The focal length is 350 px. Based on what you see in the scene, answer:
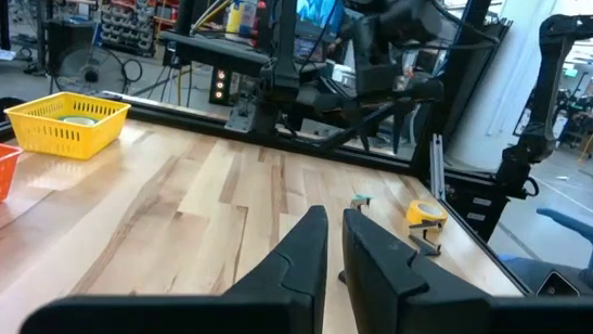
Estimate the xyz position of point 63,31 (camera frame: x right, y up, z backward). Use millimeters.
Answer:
(-2001, 1160, -3006)

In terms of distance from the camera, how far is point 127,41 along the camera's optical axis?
3.47 metres

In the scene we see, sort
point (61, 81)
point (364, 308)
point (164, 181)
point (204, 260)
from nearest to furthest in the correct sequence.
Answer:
1. point (364, 308)
2. point (204, 260)
3. point (164, 181)
4. point (61, 81)

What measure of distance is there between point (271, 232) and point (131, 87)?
283.3 cm

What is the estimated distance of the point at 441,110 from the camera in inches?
28.61

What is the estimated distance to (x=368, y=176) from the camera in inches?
26.78

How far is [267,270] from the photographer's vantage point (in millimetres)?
68

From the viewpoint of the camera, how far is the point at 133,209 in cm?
42.2

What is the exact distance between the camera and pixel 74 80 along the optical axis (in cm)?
280.6

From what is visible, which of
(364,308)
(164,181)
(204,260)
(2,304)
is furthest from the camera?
(164,181)

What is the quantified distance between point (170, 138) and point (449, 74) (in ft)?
1.82

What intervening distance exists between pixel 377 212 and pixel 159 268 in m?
0.34

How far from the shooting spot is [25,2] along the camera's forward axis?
129.47 inches

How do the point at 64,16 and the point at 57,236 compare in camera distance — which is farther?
the point at 64,16

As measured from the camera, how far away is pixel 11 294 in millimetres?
284

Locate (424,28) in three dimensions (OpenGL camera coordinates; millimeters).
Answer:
(164, 177, -441)

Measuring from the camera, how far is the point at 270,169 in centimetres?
60.8

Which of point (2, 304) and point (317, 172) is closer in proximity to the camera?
point (2, 304)

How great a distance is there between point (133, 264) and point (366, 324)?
323 mm

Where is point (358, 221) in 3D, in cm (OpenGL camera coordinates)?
(1.7, -1.5, -9.5)

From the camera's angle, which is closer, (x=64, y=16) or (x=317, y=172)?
(x=317, y=172)

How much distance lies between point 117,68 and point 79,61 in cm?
30.3

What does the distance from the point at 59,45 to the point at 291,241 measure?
3753 mm
